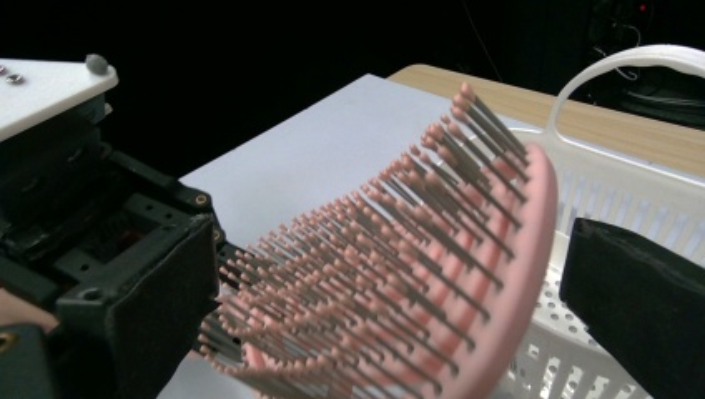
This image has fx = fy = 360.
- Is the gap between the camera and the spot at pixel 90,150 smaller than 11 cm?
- no
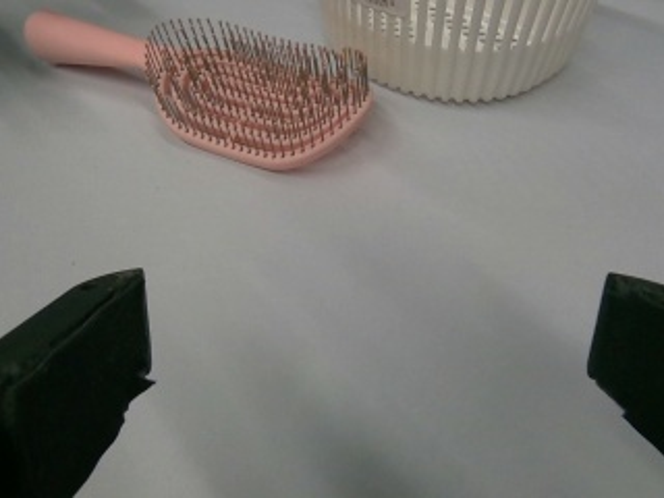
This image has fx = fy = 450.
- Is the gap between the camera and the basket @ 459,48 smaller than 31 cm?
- yes
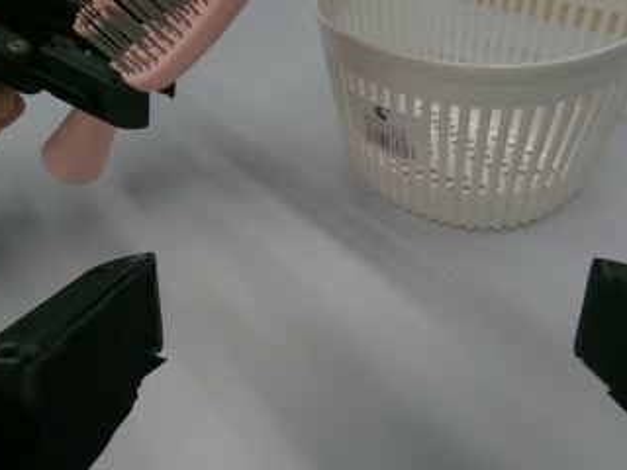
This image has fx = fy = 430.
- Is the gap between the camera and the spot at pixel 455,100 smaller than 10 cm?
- no
